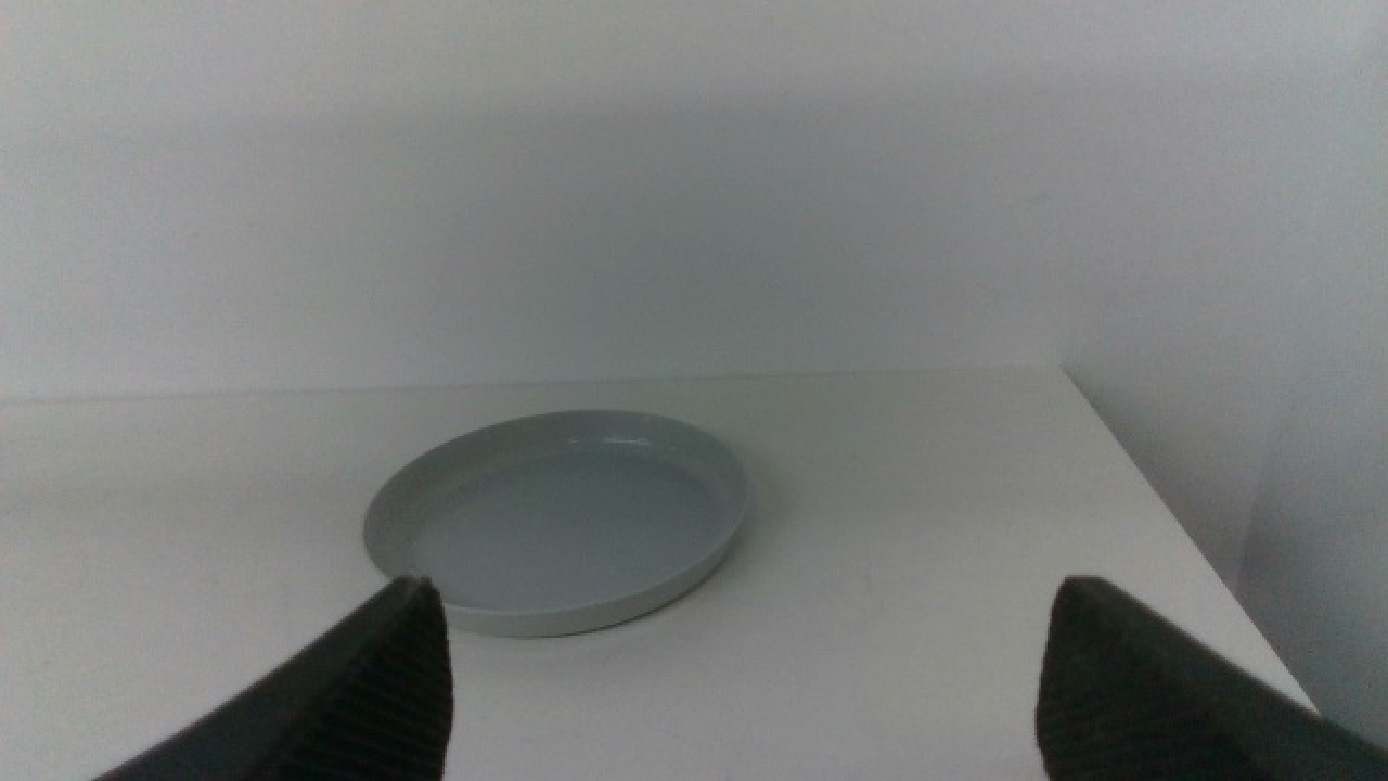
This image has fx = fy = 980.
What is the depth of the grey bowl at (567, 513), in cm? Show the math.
True size ~ 18.2 cm
Opposite edges: (368, 551), (746, 497)
Size in pixels = sqrt((746 - 368)**2 + (551 - 497)**2) = 382 px
Depth = focal length * true size / size in pixels = 980 * 18.2 / 382 = 46.7 cm
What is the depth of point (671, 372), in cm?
66.6
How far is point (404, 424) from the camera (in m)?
0.622
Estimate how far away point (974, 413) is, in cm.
59.9
